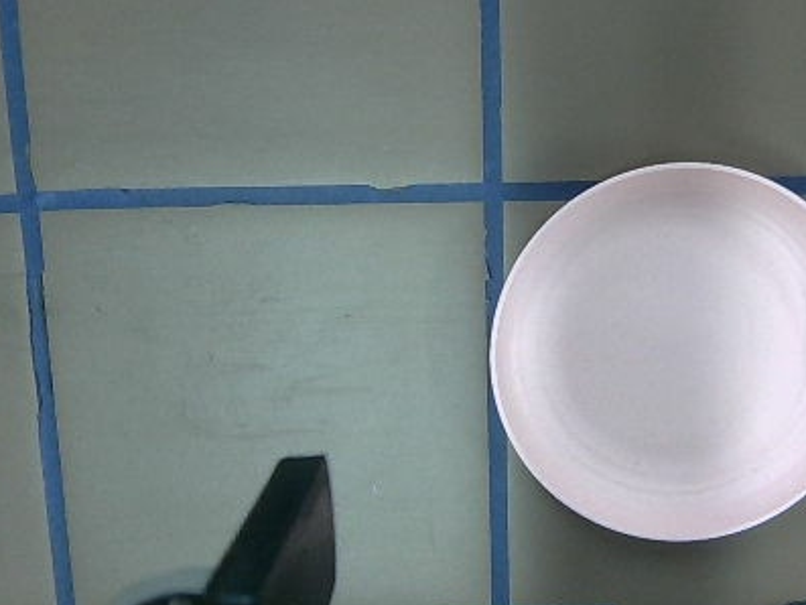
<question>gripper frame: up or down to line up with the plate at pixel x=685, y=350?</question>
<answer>Down.</answer>
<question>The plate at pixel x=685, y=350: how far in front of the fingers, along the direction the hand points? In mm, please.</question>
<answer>~339 mm.</answer>
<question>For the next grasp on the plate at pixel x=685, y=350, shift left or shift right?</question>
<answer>Right.</answer>
